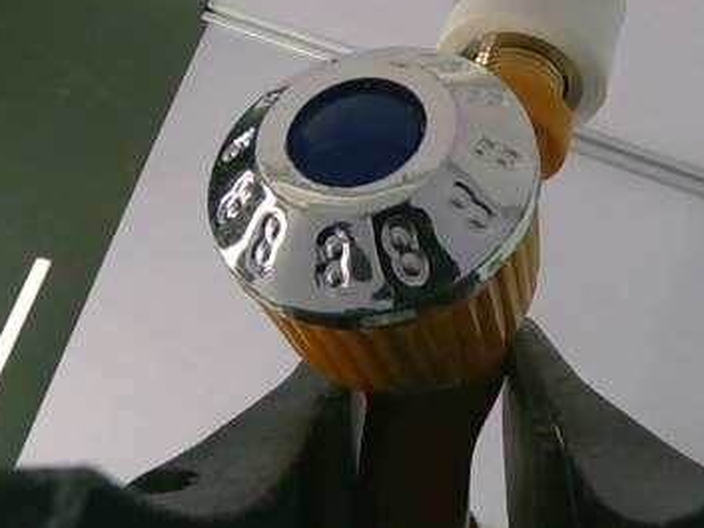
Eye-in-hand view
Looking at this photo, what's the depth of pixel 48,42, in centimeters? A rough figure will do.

It's 123 centimeters away.

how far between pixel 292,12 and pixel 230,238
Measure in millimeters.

Straight line: 1021 millimeters.

